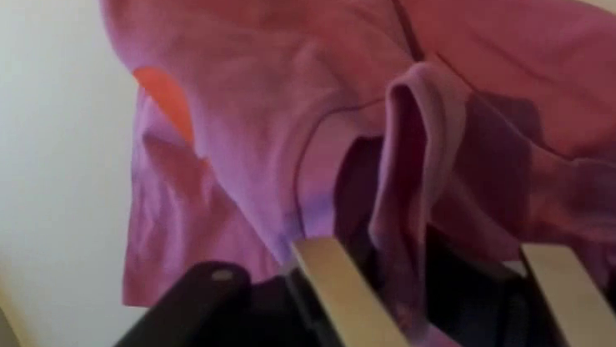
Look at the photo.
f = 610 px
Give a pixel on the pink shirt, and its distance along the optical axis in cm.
(253, 18), 19.6 centimeters

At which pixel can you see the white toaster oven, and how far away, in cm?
Can't see any white toaster oven

